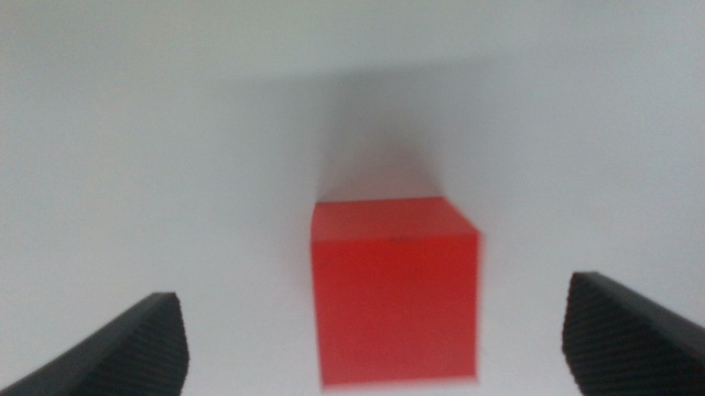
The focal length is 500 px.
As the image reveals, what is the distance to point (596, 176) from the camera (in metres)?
0.197

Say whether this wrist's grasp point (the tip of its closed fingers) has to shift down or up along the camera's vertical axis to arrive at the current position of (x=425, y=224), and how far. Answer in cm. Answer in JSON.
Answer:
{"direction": "up", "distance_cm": 2.1}

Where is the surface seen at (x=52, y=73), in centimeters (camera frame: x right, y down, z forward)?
(-11.1, -4.6, 18.2)

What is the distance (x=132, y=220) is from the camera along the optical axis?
19.4cm

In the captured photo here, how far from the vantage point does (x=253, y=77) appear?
0.184m

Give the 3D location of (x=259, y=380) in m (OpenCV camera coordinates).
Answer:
(-0.042, 0.077, 0.214)

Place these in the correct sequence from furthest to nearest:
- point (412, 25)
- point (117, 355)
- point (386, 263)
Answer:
1. point (412, 25)
2. point (386, 263)
3. point (117, 355)

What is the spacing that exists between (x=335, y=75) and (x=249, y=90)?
1.27 inches

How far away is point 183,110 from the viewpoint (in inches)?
7.31

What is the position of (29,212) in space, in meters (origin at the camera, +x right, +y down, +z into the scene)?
(-0.127, 0.005, 0.193)

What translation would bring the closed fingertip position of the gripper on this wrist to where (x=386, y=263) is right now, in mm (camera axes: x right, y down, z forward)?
(5, -10, 29)

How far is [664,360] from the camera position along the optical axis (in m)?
0.083

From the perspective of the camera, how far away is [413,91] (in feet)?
0.618

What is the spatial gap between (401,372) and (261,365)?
0.260ft

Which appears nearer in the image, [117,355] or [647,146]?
[117,355]

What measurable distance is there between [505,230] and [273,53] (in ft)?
0.371

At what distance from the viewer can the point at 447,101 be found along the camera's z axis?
0.189 m

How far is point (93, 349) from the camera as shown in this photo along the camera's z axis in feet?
0.293

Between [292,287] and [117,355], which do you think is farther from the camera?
[292,287]

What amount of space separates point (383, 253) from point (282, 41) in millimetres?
89

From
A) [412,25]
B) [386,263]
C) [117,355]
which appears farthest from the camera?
[412,25]

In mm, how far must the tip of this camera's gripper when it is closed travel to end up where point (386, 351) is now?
40

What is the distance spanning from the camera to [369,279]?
0.489 ft

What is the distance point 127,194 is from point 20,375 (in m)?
0.095

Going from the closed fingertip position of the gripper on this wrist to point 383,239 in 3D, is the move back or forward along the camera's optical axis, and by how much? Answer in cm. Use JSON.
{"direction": "forward", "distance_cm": 2.7}

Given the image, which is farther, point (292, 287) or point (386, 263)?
point (292, 287)

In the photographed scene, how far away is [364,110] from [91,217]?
11.3 centimetres
